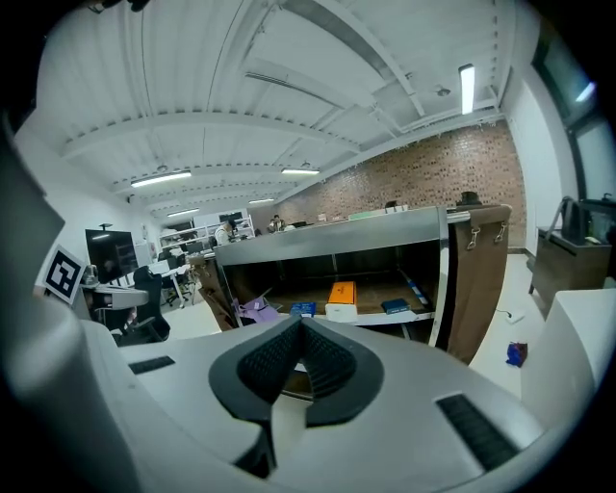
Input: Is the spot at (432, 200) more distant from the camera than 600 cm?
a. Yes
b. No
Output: b.
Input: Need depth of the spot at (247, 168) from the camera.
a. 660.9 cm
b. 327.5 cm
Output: b.
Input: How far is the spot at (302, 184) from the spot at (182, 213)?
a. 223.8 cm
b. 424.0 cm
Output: b.
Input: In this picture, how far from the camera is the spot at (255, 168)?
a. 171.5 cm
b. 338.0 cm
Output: b.
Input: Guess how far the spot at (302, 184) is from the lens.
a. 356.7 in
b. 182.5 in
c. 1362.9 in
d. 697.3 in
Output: b.
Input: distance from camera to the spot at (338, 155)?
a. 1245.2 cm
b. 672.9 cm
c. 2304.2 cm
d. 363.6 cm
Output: d.
